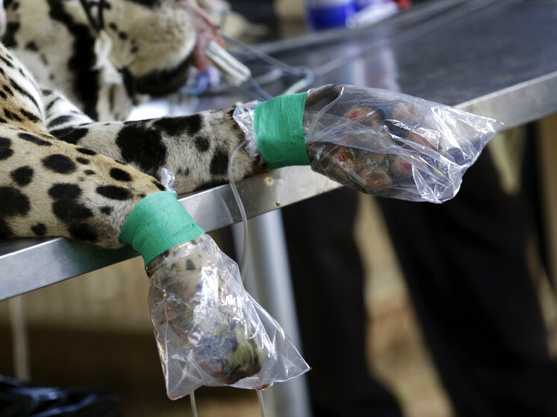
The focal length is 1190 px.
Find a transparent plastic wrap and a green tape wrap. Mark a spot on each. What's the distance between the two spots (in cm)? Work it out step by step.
Transparent plastic wrap: pixel (386, 140), depth ≈ 113.2 cm
Green tape wrap: pixel (158, 225), depth ≈ 106.9 cm
Difference across the image ≈ 23.0 cm
Depth difference = 113.2 - 106.9 = 6.3 cm
Straight-line distance = sqrt(difference across the image^2 + depth difference^2) = sqrt(23.0^2 + 6.3^2) = 23.8 cm
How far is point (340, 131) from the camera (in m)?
1.147
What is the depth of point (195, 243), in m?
1.066
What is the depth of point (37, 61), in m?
1.492
